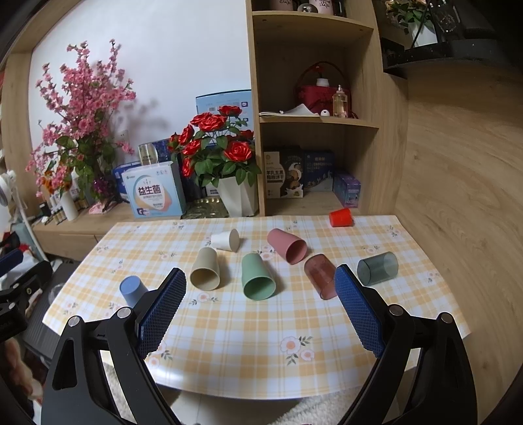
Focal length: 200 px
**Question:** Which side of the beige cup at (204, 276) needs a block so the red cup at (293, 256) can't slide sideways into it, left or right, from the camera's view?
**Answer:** right

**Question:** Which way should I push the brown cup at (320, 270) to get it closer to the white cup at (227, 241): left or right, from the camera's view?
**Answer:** left

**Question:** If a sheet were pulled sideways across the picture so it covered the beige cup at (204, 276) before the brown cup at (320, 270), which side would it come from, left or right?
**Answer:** left

